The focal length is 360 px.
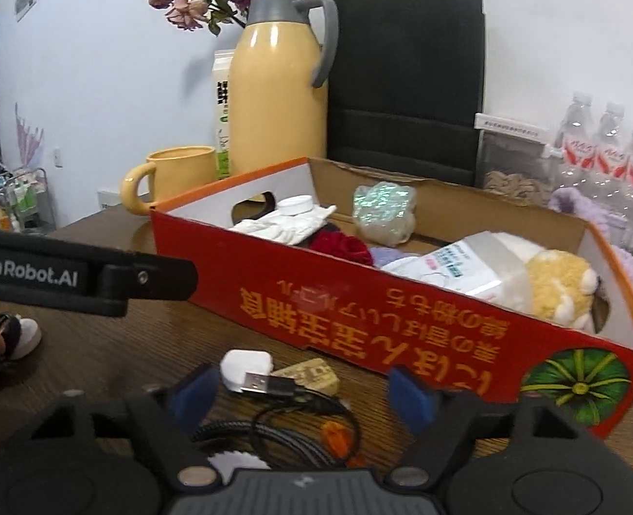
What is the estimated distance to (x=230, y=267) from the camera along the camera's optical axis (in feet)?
0.725

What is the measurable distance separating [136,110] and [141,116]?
0.117 ft

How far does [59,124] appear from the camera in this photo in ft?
3.956

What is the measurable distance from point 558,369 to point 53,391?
0.928 ft

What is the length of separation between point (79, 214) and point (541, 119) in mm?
1669

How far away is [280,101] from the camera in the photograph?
0.435m

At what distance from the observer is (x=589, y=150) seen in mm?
428

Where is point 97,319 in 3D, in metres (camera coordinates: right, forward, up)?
(-0.169, 0.240, -0.045)

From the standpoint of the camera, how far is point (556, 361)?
0.137 metres

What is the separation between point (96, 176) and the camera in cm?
116.9

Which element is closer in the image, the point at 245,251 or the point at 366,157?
the point at 245,251

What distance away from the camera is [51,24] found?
1.022 meters

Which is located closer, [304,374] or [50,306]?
[50,306]

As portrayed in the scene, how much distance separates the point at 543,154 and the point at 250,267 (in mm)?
411

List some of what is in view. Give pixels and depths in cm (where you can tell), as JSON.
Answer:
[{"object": "coiled black USB cable", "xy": [283, 387]}, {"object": "small tan block", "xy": [312, 371], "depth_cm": 19.0}, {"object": "white charger block", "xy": [245, 366], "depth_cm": 19.0}, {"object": "red cardboard box", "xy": [285, 288], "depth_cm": 20.5}]

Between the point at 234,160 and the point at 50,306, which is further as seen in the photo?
the point at 234,160

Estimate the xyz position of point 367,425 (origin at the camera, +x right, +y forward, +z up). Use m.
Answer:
(0.027, 0.170, -0.085)

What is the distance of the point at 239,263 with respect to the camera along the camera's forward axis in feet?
0.705
